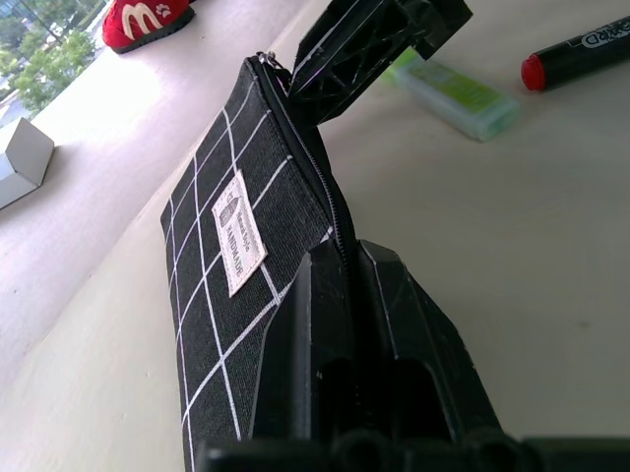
- distance from camera to the spot at pixel (x=101, y=172): 34 centimetres.
- the spot at pixel (x=386, y=271) z-depth: 8 centimetres.
- nearer to lens (the spot at pixel (x=194, y=59) / the spot at pixel (x=359, y=251)): The spot at pixel (x=359, y=251).
- measured depth of the spot at pixel (x=503, y=97): 19 centimetres.
- distance camera to the spot at pixel (x=553, y=72): 19 centimetres.
